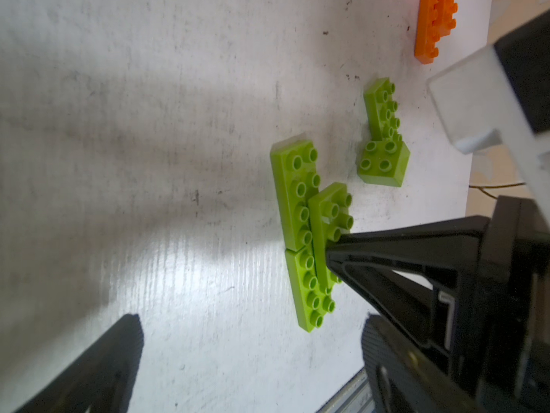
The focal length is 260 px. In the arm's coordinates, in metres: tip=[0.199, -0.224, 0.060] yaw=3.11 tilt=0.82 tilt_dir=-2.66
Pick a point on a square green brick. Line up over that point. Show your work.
Square green brick: pixel (385, 157)
Where the gripper would land: (189, 283)
Error right in the image: about 0.166 m
Error up in the image: about 0.057 m
Image right, in the arm's axes = (cos(yaw), sin(yaw)) = (cos(3.11), sin(3.11)) = (-1.000, 0.032)
Image up, in the arm's axes = (-sin(yaw), cos(yaw)) = (-0.032, -1.000)
Move = error right * image right + error up * image up = 0.166 * (-1.000, 0.032) + 0.057 * (-0.032, -1.000) = (-0.168, -0.052) m
Target = tip + move = (0.199, -0.224) + (-0.168, -0.052) = (0.031, -0.276) m
Length of the move = sqrt((-0.168)^2 + (-0.052)^2) = 0.176 m
Already lined up (within 0.02 m)? 0.176 >= 0.02, so no
